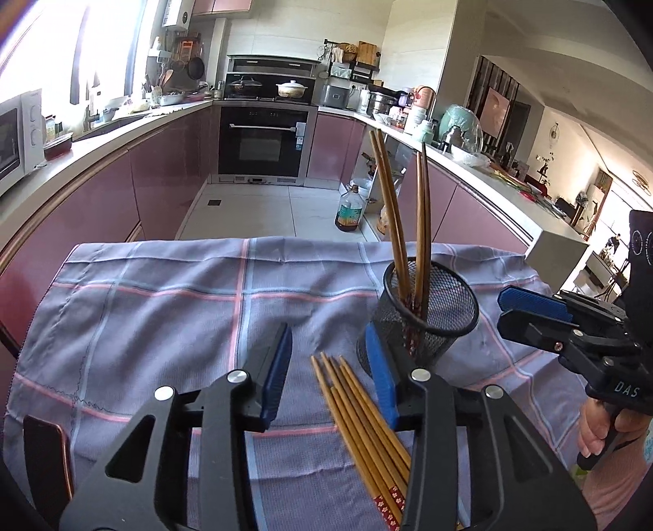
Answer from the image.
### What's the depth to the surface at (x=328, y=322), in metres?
0.261 m

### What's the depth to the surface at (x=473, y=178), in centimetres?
75.8 cm

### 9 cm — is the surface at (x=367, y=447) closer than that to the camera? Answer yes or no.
no

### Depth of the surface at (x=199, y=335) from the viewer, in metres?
0.213 m

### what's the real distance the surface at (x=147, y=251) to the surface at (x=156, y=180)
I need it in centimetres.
94.3 cm

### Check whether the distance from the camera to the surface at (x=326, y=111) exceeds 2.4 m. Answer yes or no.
no

